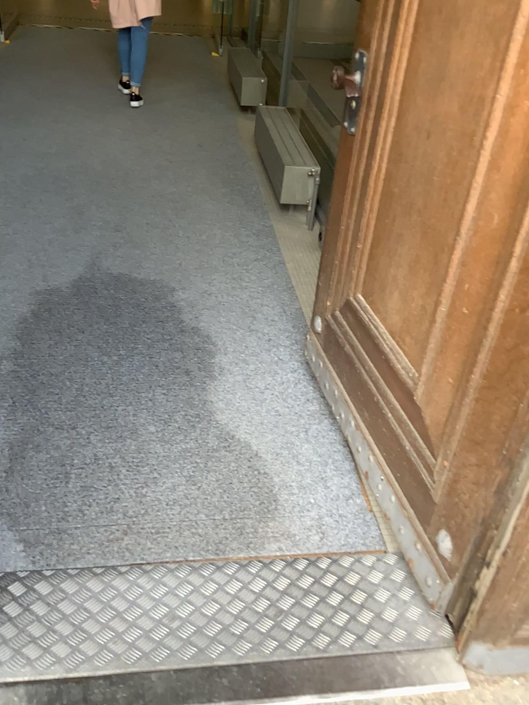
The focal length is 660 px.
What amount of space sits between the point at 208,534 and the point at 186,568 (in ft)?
0.43

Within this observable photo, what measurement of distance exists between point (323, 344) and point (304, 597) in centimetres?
89

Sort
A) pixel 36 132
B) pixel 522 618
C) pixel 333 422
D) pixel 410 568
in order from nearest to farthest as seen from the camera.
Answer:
pixel 522 618, pixel 410 568, pixel 333 422, pixel 36 132

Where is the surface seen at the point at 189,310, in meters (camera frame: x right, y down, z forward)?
(-0.32, -0.18, 2.77)

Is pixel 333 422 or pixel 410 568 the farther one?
pixel 333 422

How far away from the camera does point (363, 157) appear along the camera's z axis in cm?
178

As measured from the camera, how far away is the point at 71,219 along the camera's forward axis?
11.1 feet

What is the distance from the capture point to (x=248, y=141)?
4.73 meters

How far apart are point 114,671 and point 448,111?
1384 millimetres

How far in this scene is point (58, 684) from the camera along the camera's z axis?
1376 mm

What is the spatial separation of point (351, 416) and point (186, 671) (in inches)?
34.9

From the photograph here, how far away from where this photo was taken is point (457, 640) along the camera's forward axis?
1.50 meters

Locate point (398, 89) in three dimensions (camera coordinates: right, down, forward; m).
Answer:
(0.32, -0.64, 1.59)

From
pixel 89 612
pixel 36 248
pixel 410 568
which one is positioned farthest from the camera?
pixel 36 248

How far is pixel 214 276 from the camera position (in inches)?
119

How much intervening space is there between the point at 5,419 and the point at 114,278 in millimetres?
987

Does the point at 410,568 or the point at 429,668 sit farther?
the point at 410,568

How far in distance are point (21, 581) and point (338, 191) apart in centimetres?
137

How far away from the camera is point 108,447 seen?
81.2 inches

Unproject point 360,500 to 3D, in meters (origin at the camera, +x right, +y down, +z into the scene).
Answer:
(0.28, 0.44, 1.96)

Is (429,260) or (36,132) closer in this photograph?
(429,260)

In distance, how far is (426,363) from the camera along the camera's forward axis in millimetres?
1547

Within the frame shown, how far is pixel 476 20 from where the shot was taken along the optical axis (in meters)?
1.27
